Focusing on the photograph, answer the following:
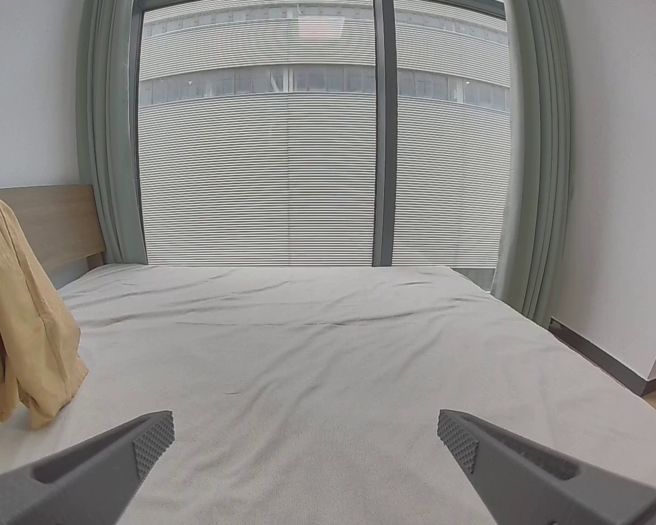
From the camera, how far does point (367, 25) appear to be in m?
1.369

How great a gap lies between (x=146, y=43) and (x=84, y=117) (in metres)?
0.593

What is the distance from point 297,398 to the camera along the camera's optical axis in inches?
20.16

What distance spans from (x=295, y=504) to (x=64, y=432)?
0.435 metres

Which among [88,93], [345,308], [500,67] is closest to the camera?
[345,308]

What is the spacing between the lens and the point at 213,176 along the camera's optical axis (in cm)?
147.7

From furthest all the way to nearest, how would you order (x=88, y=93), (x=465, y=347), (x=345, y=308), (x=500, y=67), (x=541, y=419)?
(x=500, y=67)
(x=88, y=93)
(x=345, y=308)
(x=465, y=347)
(x=541, y=419)

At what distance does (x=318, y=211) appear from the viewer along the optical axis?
1584 millimetres

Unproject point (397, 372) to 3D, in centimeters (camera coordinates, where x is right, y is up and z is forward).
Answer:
(15.8, -24.4, 60.5)

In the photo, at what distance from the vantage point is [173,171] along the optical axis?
1.444 m

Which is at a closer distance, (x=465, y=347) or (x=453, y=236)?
(x=465, y=347)

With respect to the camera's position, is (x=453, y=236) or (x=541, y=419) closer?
(x=541, y=419)

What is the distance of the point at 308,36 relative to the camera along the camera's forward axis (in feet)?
4.439

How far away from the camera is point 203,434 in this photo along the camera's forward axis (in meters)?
0.404

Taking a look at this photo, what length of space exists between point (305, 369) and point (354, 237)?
3.666 feet

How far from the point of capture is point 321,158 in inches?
59.83

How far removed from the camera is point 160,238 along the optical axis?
59.31 inches

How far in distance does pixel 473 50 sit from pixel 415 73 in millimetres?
424

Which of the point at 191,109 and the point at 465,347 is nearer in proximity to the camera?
the point at 465,347

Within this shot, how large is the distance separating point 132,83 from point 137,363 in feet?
5.271

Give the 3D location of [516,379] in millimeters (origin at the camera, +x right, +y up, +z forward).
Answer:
(431, -259, 551)

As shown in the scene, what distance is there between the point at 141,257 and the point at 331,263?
43.61 inches

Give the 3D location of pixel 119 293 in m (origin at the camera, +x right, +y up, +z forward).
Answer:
(-0.847, -0.124, 0.975)
